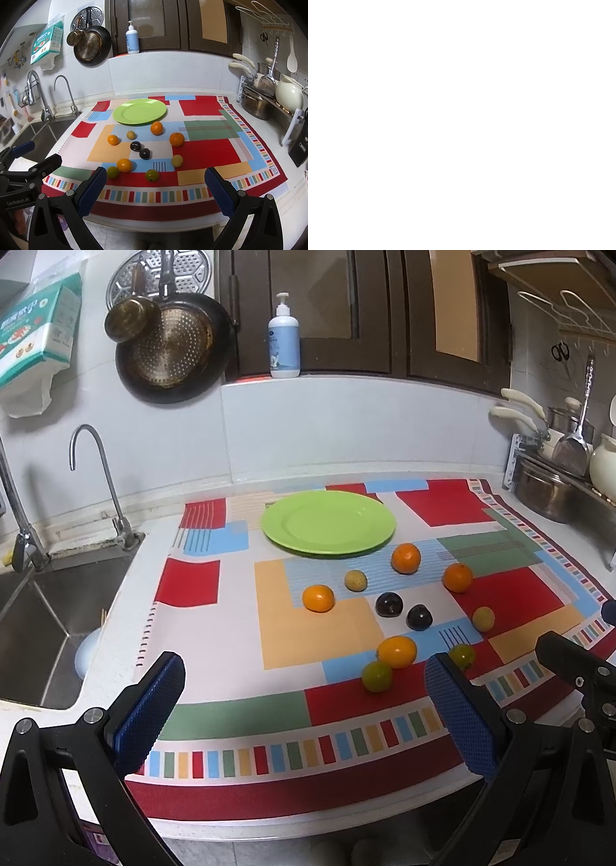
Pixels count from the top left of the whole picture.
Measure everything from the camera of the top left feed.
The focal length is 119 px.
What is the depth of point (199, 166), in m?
0.26
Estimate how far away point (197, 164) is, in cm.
26.7
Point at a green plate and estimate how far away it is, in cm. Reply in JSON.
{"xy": [140, 111], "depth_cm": 49.0}
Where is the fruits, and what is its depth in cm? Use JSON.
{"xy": [144, 152], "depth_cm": 28.1}
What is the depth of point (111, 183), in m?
0.23
